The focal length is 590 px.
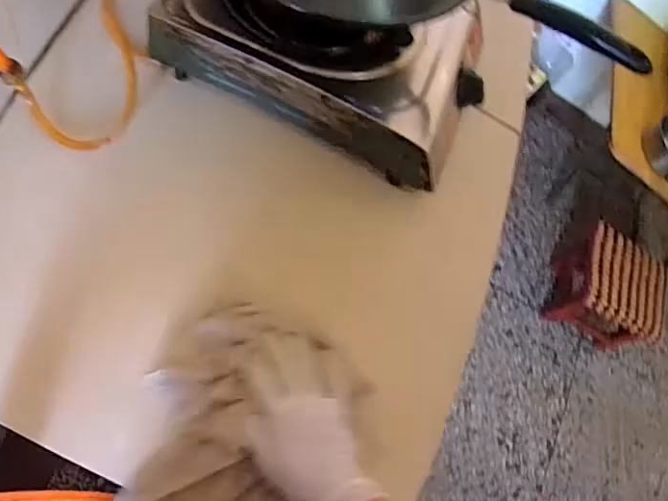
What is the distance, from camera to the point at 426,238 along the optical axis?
0.670m

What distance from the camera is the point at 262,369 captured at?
0.566 m

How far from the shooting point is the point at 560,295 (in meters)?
1.680

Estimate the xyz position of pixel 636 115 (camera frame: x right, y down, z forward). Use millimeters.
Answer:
(790, -347, 1337)

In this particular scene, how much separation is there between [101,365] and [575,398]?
4.722 ft

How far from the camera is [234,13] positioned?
609mm

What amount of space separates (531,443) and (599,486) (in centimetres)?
28.9

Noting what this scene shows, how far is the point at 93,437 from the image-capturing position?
50.9 centimetres

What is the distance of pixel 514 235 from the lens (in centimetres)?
169.4

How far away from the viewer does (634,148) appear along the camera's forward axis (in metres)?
1.316

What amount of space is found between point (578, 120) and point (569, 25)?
1591 mm

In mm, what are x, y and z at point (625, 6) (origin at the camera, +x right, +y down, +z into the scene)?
(878, -687, 1441)

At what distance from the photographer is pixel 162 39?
60.8 cm

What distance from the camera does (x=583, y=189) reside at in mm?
1875

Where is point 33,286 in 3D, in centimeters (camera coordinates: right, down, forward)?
(-29.1, 3.2, 52.4)
